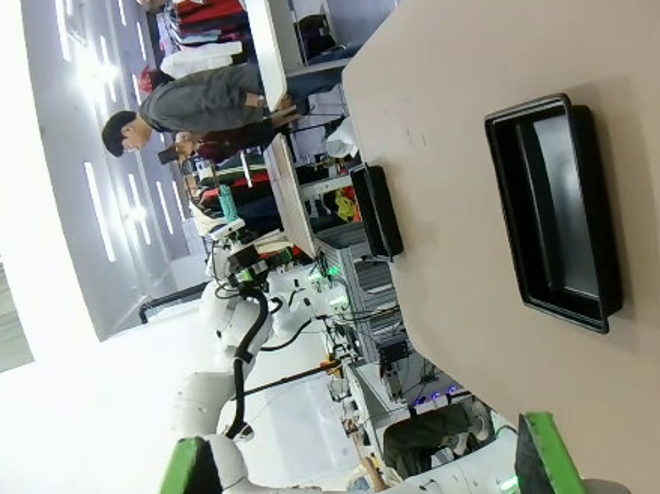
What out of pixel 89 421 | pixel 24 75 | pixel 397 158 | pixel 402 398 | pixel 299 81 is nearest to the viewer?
pixel 397 158

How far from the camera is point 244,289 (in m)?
1.18

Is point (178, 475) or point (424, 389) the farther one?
point (424, 389)

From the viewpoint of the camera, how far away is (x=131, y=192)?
581.3 centimetres

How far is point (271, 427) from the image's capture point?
2.95 metres

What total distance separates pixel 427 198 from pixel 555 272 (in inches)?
12.81

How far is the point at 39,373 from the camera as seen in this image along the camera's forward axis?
12.731ft

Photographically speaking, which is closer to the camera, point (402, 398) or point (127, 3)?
point (402, 398)

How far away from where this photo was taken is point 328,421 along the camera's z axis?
293.4 centimetres

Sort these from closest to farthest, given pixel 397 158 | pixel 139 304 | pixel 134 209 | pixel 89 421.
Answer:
pixel 397 158
pixel 89 421
pixel 139 304
pixel 134 209

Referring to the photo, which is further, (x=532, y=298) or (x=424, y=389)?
(x=424, y=389)

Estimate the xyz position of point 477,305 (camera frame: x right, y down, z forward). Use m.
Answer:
(0.197, 0.078, 0.709)

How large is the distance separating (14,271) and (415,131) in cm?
397.7

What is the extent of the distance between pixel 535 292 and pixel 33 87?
13.968ft

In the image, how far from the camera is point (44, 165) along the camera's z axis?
374.5 cm

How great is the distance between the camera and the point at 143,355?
4071 millimetres

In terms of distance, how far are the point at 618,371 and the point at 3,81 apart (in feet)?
14.59

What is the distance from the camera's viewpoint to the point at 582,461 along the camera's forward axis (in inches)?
20.37

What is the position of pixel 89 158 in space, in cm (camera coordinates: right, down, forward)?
(-224.9, -85.0, 472.3)

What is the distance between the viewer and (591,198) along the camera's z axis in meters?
0.37

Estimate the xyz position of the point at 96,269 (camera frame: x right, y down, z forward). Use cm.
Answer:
(-199.2, 16.0, 436.8)

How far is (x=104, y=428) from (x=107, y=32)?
446.2 centimetres

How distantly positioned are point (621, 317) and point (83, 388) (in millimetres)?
4334
